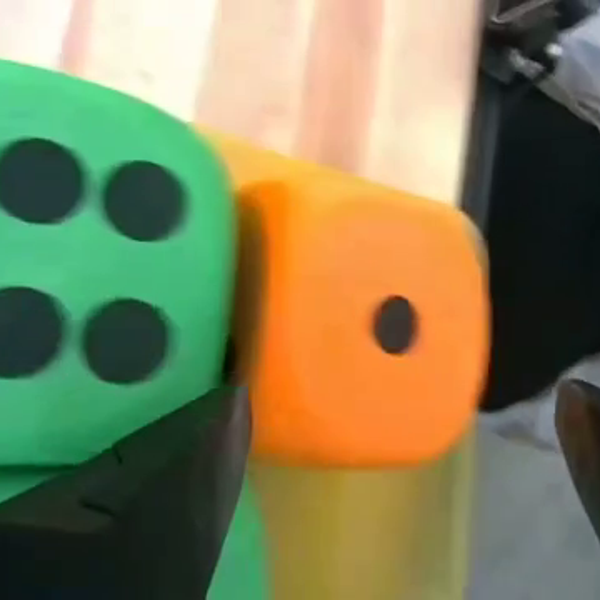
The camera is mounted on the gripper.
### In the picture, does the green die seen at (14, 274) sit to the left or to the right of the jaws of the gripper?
left

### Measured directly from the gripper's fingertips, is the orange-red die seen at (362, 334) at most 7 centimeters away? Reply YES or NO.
YES

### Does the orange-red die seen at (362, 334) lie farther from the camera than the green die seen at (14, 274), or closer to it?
farther

